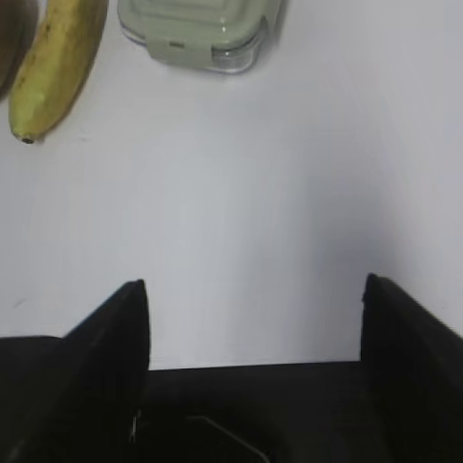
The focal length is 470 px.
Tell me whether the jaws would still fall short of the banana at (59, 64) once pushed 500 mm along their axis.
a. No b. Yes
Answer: a
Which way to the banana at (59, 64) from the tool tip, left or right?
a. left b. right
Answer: a
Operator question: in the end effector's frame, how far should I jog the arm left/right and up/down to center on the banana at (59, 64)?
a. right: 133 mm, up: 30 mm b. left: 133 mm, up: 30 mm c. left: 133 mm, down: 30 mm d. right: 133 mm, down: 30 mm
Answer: b
